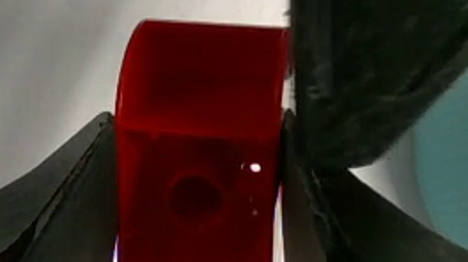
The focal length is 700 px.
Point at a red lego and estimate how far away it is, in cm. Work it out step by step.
Location: (201, 84)
Edges: (117, 161), (278, 169)
Apparent span = √((278 - 117)² + (169 - 161)²) = 161 px
Real span ≈ 3.1 cm
Depth = focal length × real span / apparent span = 700 × 3.1 / 161 = 13.5 cm
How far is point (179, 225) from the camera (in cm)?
13.6
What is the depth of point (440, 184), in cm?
34.4
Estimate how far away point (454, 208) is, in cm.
33.7
